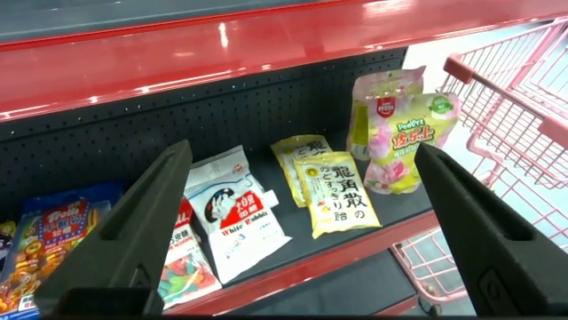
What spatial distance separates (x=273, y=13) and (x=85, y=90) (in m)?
0.13

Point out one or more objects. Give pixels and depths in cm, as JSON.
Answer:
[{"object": "white bag", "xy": [234, 222], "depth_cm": 51.1}]

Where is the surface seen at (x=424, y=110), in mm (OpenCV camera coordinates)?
(252, -99, 515)

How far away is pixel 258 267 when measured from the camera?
49.0 centimetres

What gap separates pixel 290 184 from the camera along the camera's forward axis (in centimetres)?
60.3

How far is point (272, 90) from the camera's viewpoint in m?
0.60

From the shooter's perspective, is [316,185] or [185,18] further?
[316,185]

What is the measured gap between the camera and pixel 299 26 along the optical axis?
8.01 inches

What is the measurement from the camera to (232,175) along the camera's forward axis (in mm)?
566

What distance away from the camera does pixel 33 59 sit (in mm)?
163

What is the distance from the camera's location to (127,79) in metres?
0.18

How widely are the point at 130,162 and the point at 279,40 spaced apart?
49.3cm

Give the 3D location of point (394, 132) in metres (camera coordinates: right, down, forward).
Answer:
(0.200, -0.060, 0.521)

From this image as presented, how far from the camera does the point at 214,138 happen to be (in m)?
0.62

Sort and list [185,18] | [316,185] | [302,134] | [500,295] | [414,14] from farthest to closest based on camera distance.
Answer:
[302,134], [316,185], [414,14], [185,18], [500,295]

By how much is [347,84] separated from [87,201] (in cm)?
58.5

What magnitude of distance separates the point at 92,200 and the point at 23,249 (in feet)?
0.40

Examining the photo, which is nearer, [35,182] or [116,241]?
[116,241]
